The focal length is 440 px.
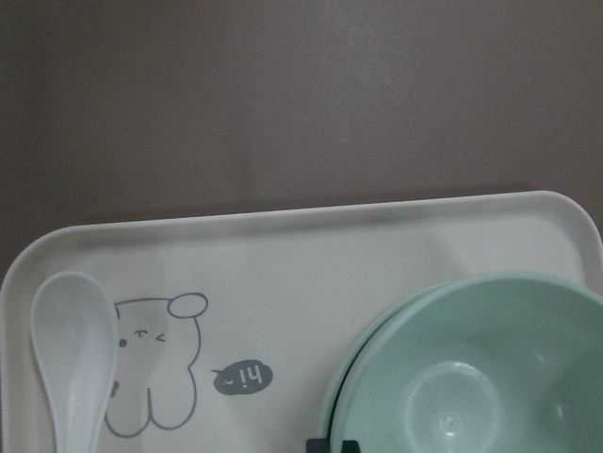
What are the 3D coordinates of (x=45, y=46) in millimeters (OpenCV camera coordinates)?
(-132, -94, 224)

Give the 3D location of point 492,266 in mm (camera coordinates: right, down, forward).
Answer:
(107, 21, 246)

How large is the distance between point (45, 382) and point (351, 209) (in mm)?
163

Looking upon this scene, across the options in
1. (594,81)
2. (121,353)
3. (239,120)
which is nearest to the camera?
(121,353)

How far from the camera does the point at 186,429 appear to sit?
0.684ft

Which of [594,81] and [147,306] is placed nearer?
[147,306]

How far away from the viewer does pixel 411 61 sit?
25.7 centimetres

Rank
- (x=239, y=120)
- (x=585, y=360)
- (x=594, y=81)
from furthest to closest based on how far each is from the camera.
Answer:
(x=594, y=81)
(x=239, y=120)
(x=585, y=360)

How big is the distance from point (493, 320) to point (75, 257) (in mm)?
194

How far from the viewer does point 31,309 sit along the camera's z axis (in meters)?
0.188

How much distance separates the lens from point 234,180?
23.0cm

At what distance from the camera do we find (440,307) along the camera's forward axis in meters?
0.181

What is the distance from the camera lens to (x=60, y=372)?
193 mm

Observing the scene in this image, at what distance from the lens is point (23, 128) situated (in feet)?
0.711

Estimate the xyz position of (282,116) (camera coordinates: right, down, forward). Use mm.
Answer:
(-11, -61, 239)

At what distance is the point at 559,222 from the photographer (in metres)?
0.254

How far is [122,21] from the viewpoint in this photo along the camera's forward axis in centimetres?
23.2

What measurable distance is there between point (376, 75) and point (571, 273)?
6.32 inches

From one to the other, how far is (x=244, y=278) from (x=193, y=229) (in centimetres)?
3.5

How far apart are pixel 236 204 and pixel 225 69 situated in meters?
0.075

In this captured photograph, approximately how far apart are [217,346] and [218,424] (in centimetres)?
3.6

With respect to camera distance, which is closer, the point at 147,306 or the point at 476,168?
the point at 147,306

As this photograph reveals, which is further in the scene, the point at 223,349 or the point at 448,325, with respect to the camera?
the point at 223,349
